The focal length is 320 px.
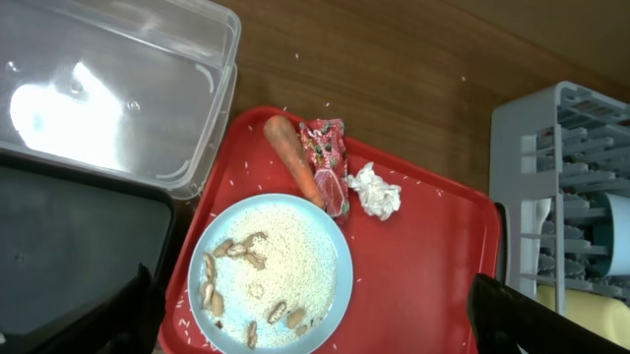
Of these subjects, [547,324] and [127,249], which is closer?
[547,324]

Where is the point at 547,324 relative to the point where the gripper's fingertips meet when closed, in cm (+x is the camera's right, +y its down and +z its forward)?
(4.8, -0.4, -3.2)

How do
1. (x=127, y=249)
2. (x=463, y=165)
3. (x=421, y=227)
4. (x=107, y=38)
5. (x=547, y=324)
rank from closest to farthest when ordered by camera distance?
(x=547, y=324), (x=127, y=249), (x=107, y=38), (x=421, y=227), (x=463, y=165)

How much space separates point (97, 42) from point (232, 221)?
256 millimetres

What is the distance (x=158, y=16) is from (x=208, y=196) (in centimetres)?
19.9

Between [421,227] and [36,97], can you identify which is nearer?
[36,97]

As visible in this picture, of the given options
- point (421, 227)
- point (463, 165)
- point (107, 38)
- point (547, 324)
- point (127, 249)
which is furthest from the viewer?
point (463, 165)

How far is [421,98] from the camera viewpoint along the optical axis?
484 mm

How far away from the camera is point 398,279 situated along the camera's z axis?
416mm

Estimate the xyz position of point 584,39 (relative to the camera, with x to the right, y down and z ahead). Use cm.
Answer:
(47.3, -24.4, 55.6)

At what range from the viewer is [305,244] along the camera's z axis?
0.382m

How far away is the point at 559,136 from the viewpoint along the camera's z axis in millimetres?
411

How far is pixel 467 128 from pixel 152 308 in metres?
0.511

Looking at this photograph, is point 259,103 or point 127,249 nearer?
point 127,249

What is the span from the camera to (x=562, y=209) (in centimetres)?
38.8

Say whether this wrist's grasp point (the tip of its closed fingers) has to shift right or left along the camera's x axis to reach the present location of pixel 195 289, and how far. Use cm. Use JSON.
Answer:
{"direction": "left", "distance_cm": 12.7}

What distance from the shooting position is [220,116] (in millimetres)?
383

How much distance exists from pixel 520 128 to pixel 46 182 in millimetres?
593

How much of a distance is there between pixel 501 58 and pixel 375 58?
0.248 meters

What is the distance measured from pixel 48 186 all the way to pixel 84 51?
15.5 cm

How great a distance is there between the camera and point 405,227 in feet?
1.420

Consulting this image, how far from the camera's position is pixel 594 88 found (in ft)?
1.992

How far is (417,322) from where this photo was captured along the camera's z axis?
414 mm

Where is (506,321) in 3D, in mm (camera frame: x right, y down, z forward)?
(46, 34, 76)

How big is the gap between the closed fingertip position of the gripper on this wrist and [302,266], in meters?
0.290

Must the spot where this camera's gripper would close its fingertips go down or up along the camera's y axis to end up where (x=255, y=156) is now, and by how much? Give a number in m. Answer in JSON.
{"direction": "up", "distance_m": 0.060}

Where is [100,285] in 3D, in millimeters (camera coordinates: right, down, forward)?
(-215, 108, 317)
